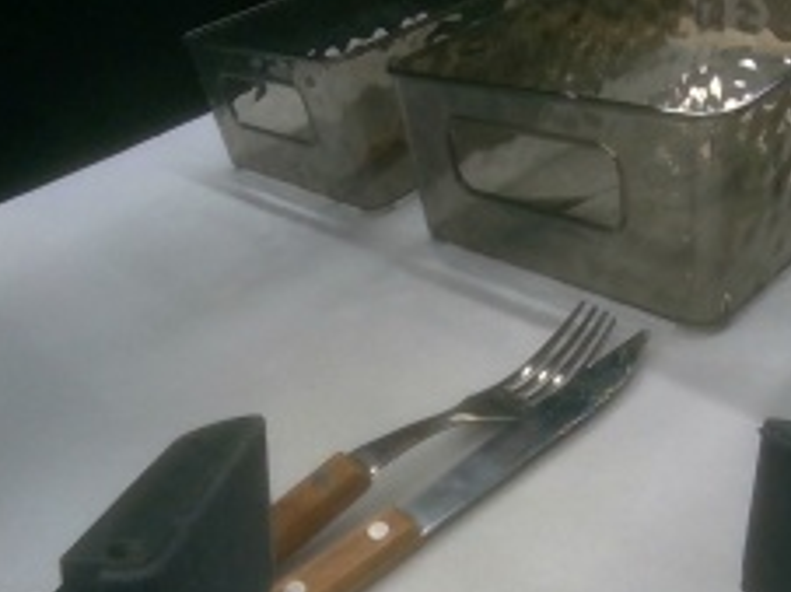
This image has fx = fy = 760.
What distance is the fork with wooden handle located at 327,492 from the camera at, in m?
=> 0.209 m
